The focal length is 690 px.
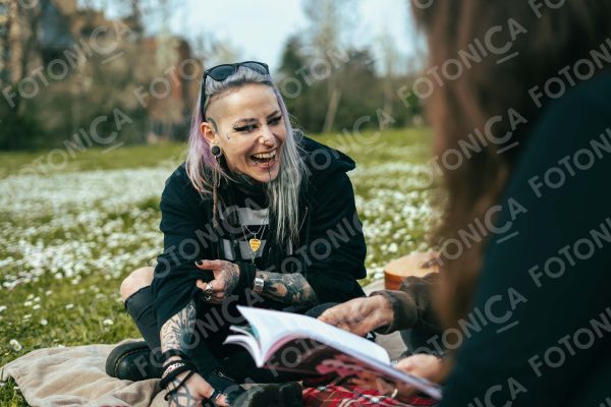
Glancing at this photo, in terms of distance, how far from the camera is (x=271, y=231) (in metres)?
3.30

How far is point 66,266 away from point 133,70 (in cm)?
2791

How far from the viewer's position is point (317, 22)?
3616cm

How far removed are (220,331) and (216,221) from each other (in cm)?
51

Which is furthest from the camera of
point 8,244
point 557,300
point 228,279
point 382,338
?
point 8,244

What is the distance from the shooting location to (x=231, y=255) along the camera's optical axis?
3309 millimetres

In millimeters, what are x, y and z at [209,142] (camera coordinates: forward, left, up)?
(3328, 463, 292)

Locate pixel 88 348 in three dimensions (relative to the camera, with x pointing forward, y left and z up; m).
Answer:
(4.11, 1.29, -0.86)

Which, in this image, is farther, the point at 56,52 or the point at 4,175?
the point at 56,52

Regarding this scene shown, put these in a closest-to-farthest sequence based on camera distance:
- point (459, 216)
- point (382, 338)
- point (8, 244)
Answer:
point (459, 216) → point (382, 338) → point (8, 244)

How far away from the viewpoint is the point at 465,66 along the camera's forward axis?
139 cm

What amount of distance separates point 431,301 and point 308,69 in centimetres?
3893

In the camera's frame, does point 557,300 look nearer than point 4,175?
Yes

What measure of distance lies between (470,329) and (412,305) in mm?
1167

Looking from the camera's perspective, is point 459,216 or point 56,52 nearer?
point 459,216

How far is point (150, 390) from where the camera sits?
3.31 meters

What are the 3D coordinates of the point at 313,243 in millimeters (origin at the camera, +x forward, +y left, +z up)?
(3316, -37, -193)

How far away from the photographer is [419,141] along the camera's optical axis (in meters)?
1.57

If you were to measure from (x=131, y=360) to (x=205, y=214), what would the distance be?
0.85 meters

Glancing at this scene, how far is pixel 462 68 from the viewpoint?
1.39 metres

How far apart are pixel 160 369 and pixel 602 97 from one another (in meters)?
2.75

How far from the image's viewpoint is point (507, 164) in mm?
1404

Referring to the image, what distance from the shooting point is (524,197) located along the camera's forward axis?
1.24 m
